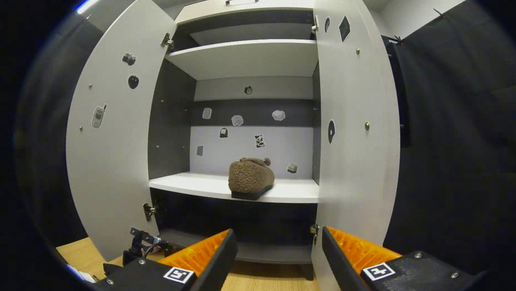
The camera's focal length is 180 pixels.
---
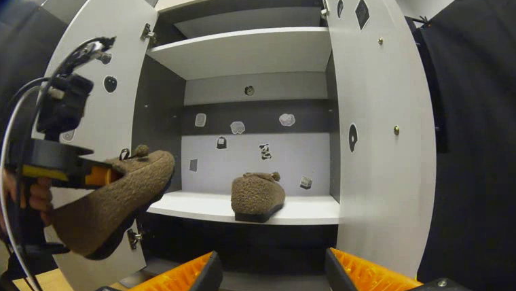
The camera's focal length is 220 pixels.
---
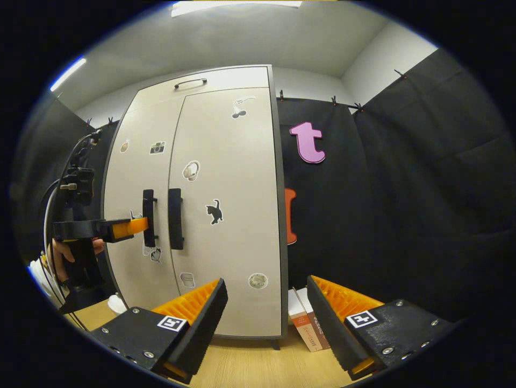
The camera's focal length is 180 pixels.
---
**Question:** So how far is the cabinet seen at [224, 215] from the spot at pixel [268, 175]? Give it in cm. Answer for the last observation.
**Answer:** 13.5

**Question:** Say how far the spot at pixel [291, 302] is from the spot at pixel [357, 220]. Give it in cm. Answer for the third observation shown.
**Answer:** 58.3

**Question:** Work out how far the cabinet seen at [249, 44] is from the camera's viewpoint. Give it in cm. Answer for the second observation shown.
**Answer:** 51.3

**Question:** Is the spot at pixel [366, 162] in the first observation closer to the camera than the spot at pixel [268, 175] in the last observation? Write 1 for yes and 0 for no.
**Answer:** 1

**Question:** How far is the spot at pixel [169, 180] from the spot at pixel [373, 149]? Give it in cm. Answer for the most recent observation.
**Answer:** 98.0

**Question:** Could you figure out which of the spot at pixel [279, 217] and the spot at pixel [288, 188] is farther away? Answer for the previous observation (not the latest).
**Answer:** spot at pixel [288, 188]

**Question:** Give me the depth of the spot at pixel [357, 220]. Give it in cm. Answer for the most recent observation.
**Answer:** 77.4

